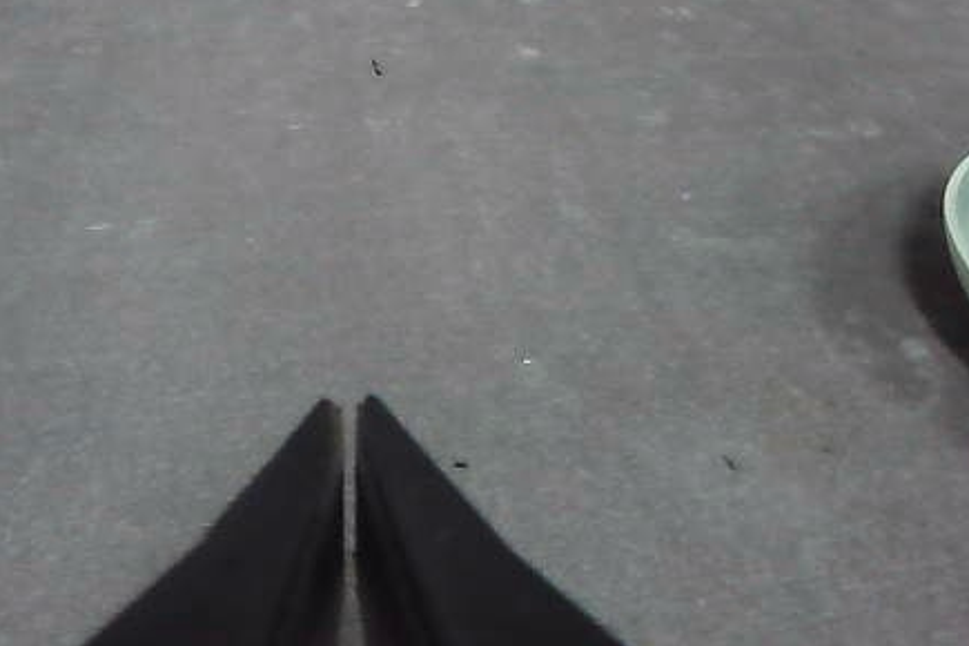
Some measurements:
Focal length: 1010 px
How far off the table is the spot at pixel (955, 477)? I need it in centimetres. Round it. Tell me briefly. Its height is 0 cm.
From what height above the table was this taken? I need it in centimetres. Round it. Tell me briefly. The camera is at 21 cm.
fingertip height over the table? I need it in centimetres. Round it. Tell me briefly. The drop is 12 cm.
